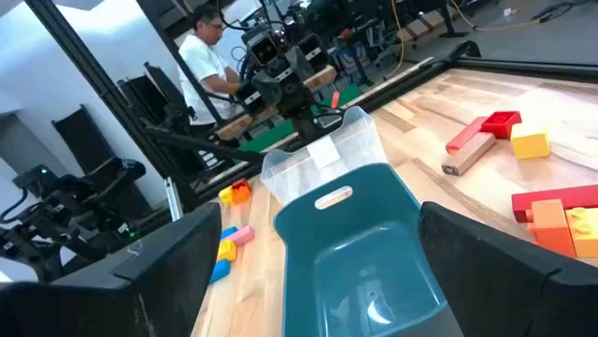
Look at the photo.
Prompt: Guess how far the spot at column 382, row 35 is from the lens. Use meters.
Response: About 4.133 m from the camera.

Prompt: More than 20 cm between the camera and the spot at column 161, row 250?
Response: No

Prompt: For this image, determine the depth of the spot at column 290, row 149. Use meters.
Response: The depth is 0.766 m.

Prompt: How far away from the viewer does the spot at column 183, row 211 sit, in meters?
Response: 0.772 m, roughly.

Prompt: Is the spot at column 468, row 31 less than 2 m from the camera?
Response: No

